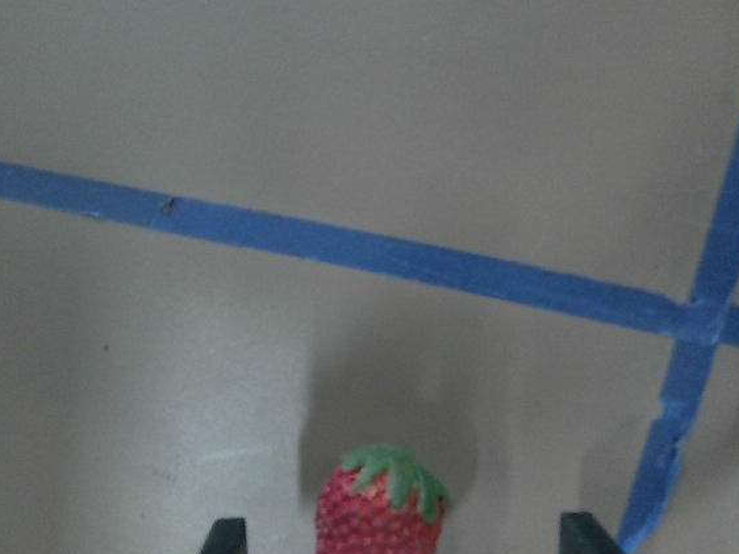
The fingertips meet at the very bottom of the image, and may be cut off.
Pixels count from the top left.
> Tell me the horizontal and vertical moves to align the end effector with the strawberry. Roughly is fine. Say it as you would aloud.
Left by one centimetre, up by two centimetres.
